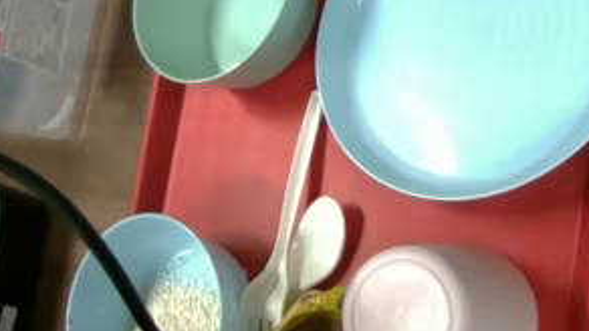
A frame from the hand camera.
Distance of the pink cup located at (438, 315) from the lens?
24.3 centimetres
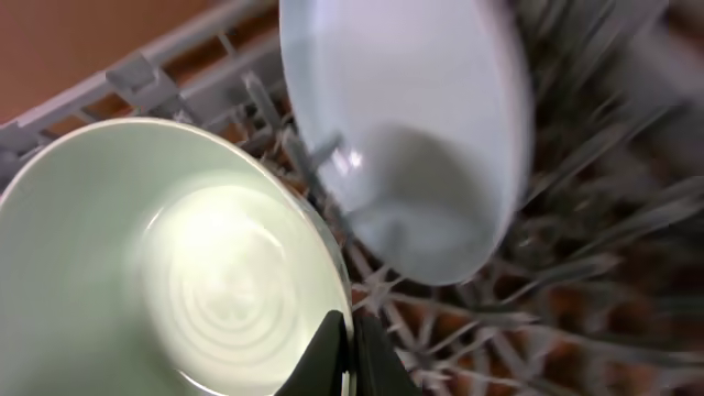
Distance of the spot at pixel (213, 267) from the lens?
14.8 centimetres
